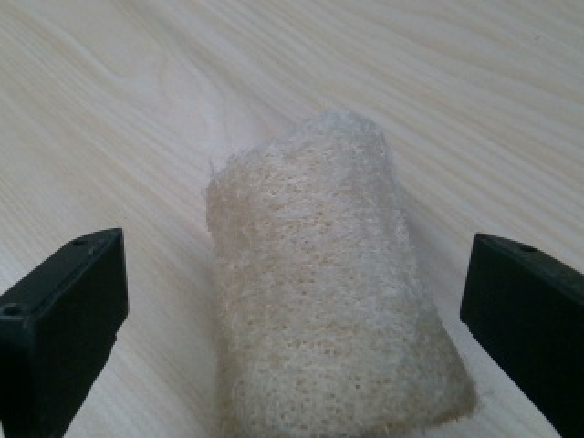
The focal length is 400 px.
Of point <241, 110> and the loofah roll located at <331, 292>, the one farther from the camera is point <241, 110>.
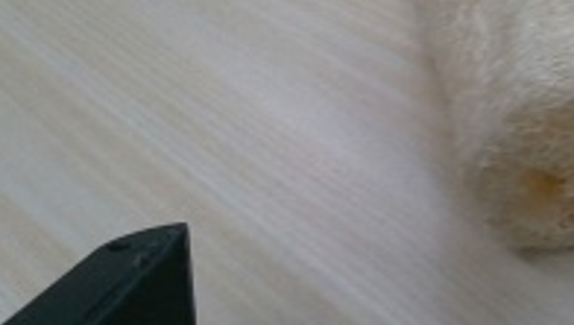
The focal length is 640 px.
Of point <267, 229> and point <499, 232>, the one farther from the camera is point <267, 229>.
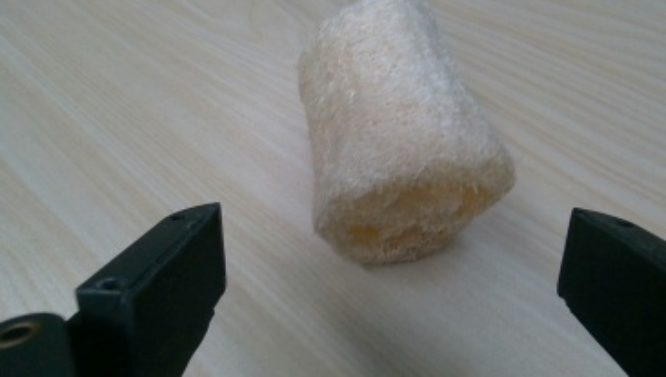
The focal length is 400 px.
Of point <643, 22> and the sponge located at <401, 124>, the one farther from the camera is point <643, 22>.
